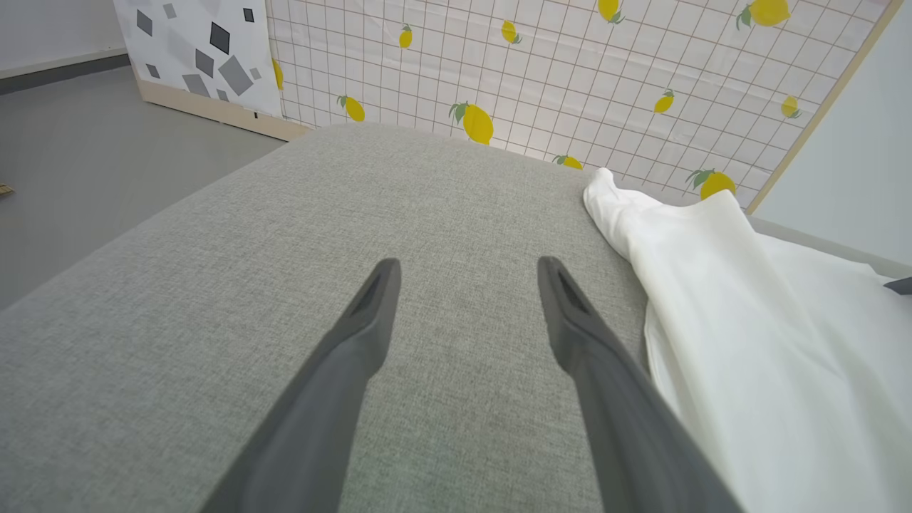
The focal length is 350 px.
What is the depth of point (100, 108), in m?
1.136
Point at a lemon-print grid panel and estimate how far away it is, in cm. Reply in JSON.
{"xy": [570, 65], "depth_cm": 75.4}
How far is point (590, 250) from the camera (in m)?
0.259
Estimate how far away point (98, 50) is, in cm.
128.7
